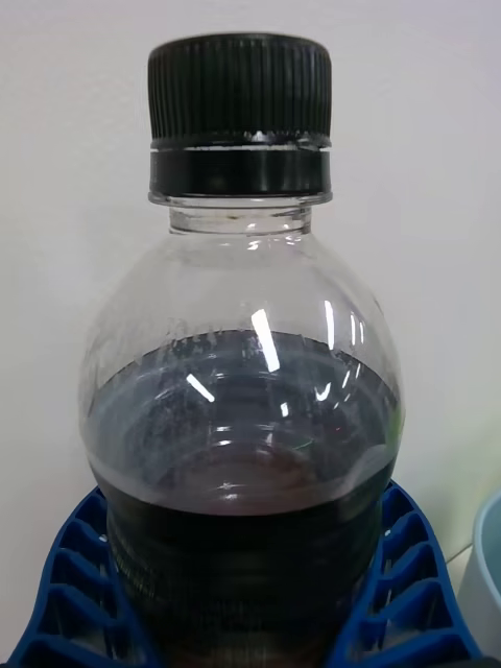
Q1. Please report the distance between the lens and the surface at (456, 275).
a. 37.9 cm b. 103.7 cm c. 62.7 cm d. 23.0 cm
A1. d

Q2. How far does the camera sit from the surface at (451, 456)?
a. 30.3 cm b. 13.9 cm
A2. a

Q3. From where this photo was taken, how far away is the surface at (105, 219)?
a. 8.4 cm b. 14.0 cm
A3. b

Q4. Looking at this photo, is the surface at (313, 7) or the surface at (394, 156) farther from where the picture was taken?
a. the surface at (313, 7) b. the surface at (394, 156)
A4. b

